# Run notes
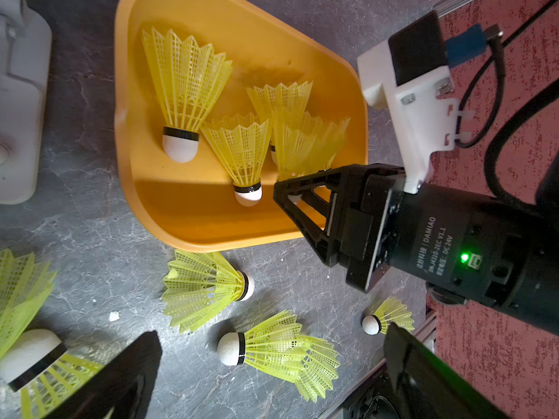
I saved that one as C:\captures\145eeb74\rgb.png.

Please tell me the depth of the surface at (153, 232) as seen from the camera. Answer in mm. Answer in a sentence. The camera is separated from the surface at (153, 232) by 132 mm.
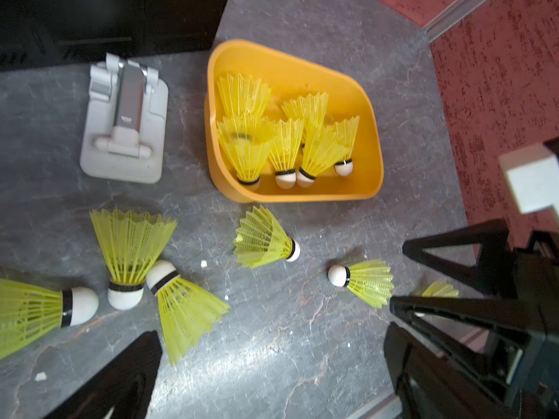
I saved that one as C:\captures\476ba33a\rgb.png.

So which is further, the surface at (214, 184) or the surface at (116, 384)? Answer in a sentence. Of the surface at (214, 184) and the surface at (116, 384), the one farther from the camera is the surface at (214, 184).
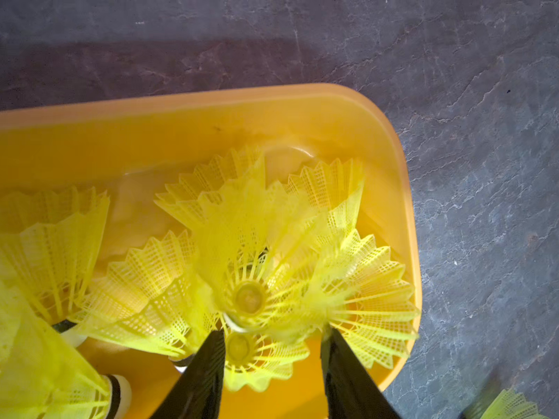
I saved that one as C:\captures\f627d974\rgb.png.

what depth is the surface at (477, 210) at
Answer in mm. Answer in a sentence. The surface at (477, 210) has a depth from the camera of 259 mm.
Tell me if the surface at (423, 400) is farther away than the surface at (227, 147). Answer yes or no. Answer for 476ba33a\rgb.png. no
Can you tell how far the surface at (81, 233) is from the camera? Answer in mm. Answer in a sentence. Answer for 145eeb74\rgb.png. In camera coordinates, the surface at (81, 233) has a depth of 162 mm.
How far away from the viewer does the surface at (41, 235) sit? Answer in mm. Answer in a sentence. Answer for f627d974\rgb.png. Relative to the camera, the surface at (41, 235) sits at a depth of 91 mm.
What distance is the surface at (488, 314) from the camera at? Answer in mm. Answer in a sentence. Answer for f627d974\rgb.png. In camera coordinates, the surface at (488, 314) has a depth of 276 mm.
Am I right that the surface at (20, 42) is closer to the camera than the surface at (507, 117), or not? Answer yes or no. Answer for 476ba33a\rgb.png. yes
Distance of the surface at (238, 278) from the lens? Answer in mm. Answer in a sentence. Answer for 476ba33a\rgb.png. As far as I can tell, the surface at (238, 278) is 271 mm from the camera.
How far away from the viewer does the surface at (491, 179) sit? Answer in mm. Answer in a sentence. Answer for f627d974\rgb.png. As far as I can tell, the surface at (491, 179) is 264 mm from the camera.
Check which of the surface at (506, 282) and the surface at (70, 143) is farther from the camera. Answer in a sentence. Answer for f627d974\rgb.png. Between the surface at (506, 282) and the surface at (70, 143), the one lying at greater depth is the surface at (506, 282).
